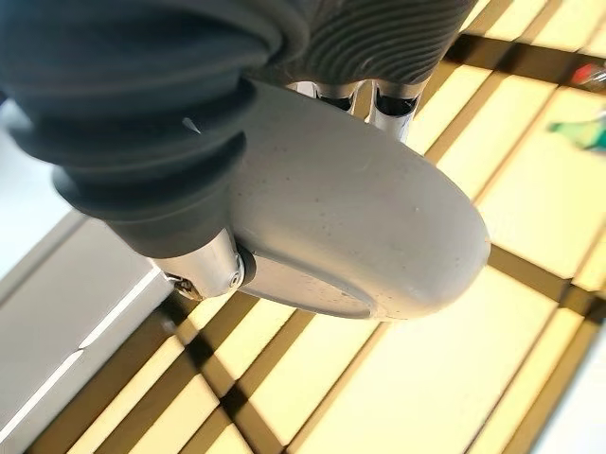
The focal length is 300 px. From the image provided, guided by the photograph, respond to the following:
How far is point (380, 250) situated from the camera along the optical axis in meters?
0.085

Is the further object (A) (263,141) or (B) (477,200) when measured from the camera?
(B) (477,200)

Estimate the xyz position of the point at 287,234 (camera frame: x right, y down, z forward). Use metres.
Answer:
(0.000, -0.002, 0.081)

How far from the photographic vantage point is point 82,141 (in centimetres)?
4.6

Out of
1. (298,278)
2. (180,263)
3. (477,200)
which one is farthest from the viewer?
(477,200)

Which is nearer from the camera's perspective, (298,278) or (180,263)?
(180,263)

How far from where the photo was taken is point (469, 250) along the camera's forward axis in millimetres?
97

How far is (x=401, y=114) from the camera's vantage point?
111 millimetres

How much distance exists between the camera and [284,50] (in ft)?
0.178

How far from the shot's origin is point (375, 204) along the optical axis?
82mm

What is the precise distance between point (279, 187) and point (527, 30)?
1205mm

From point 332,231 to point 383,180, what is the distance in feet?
0.064

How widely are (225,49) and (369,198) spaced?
5.1cm

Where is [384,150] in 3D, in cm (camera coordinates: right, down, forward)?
(2.6, -2.4, 8.1)

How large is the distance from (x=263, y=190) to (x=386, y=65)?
0.048 meters

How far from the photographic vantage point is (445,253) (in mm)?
92

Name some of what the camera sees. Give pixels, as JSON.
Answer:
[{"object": "held plate", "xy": [349, 228]}]

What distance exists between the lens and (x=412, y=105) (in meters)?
0.110
